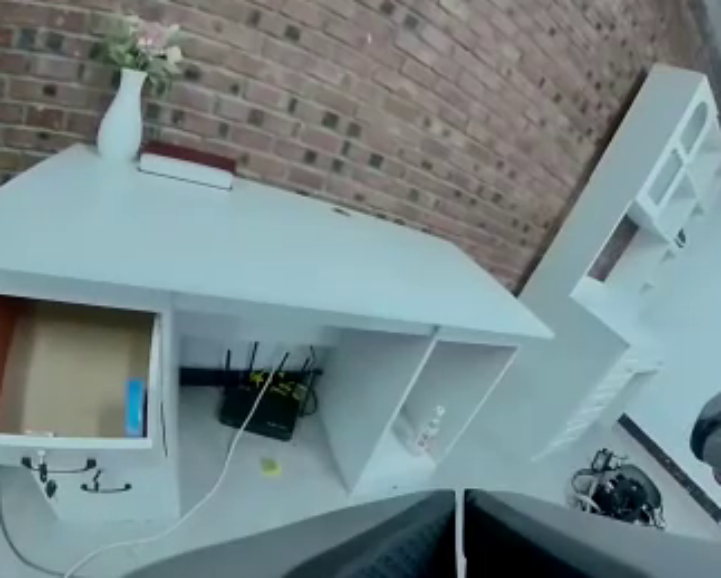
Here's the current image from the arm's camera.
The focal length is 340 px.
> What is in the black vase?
The vase is white; it holds flowers.
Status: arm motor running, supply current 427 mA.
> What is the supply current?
The supply current is 427 mA.
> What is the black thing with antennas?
A router.
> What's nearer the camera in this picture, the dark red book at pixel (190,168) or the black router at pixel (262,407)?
the dark red book
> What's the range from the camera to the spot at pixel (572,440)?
about 1.52 m
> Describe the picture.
A white desk with an open drawer stands against a brick wall, with a vase of flowers on top, a black router below and a white cabinet to the right.
